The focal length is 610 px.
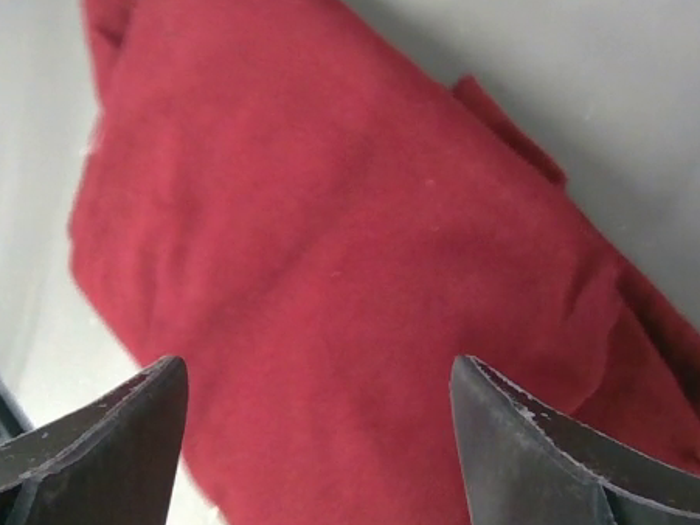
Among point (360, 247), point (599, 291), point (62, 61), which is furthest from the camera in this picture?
point (62, 61)

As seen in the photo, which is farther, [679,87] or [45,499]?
[679,87]

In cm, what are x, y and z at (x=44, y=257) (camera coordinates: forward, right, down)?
(40.1, -20.5, -0.4)

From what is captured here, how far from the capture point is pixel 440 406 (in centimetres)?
18.2

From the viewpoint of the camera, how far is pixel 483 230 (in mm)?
174

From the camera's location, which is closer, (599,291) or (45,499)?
(45,499)

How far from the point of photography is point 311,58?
0.205 m

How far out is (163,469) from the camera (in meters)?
0.121

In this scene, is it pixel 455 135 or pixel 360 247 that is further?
pixel 360 247

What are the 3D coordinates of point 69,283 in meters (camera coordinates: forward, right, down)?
(0.387, -0.182, 0.014)

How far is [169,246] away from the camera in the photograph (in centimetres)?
25.4

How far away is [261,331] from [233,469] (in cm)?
5.2

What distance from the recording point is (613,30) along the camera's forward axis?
18.2 cm

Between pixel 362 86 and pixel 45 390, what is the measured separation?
0.361 metres

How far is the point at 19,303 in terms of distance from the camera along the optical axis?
434 millimetres

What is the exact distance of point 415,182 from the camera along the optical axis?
18.7 centimetres

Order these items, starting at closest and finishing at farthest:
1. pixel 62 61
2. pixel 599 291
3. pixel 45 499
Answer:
pixel 45 499 < pixel 599 291 < pixel 62 61

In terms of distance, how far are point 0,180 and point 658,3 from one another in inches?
16.23

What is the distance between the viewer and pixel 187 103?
0.792 feet

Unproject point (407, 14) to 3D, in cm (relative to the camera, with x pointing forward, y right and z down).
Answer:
(21.9, 2.0, -8.8)

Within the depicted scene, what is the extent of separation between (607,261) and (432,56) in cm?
9.8

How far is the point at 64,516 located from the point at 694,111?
0.181 metres

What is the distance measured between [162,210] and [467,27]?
0.140 meters
